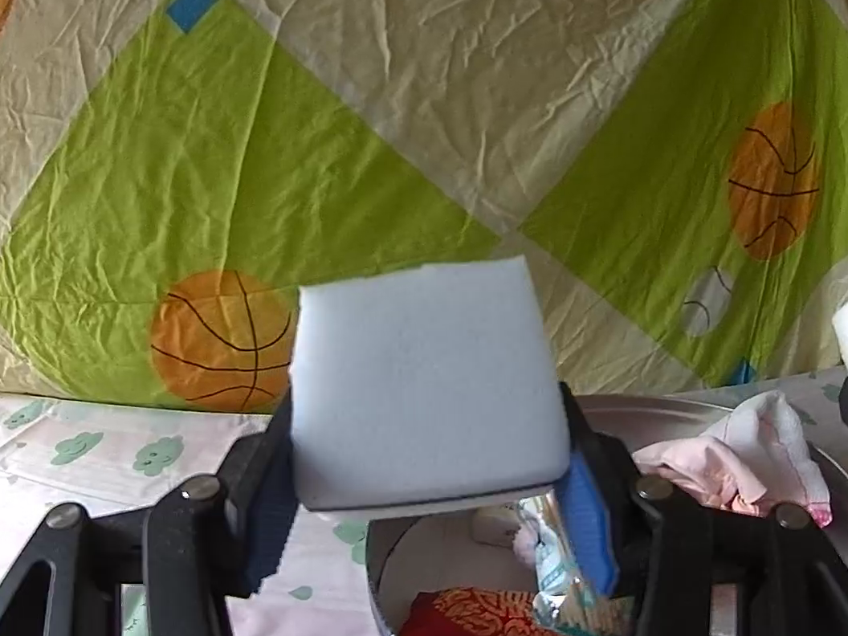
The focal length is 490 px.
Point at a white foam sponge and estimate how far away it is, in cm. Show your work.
Pixel: (426, 395)
Edges: (293, 408), (554, 369)
Size in the image = √((554 − 293)² + (408 − 369)²) = 264 px
Actual size ≈ 5.7 cm
Distance from the camera = focal length × actual size / size in the image = 490 × 5.7 / 264 = 10.6 cm
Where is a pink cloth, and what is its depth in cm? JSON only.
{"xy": [720, 461], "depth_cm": 19.9}
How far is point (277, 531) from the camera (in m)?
0.08
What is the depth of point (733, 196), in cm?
41.0
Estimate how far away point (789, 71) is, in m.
0.38
